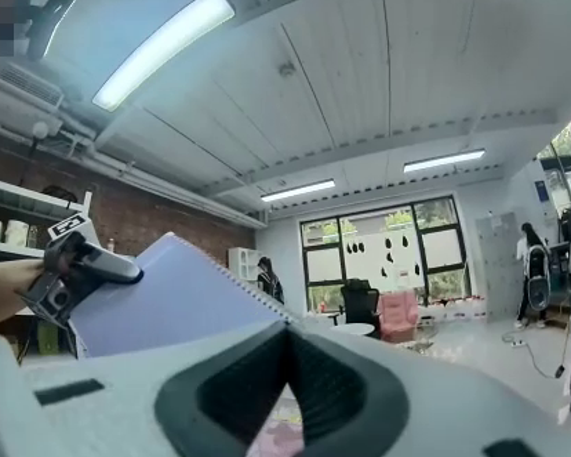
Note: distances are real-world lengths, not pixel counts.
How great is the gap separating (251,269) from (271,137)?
272.3 cm

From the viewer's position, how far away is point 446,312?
2.999 m

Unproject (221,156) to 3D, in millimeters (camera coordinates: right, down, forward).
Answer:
(-871, -966, 2677)

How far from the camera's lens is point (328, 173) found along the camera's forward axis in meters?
3.368

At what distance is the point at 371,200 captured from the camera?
4.290 metres

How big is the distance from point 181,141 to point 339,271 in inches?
150.93

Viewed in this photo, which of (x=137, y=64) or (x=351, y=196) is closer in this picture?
(x=137, y=64)

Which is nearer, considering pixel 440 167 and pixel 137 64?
pixel 137 64

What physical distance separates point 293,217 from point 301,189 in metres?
1.896

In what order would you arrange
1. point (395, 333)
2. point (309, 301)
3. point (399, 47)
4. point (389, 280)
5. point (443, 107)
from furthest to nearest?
point (309, 301) > point (389, 280) > point (395, 333) > point (443, 107) > point (399, 47)

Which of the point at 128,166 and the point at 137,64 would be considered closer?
the point at 137,64

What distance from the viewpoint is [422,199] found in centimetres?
398.1

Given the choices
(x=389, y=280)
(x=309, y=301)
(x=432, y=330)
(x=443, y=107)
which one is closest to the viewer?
(x=443, y=107)

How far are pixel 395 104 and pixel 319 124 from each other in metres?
0.860

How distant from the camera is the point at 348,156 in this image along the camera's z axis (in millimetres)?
2566

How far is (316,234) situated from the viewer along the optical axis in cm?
478.7

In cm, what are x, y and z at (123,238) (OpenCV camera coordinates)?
(-204.8, 13.0, 227.9)

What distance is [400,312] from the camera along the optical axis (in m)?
2.789

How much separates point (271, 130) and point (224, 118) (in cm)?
54.4

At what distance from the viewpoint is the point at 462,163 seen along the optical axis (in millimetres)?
3037

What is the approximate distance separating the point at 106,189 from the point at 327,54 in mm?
2802

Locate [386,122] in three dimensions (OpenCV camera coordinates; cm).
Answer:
(117.9, -124.3, 212.1)

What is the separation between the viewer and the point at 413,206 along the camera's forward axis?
4.058 meters
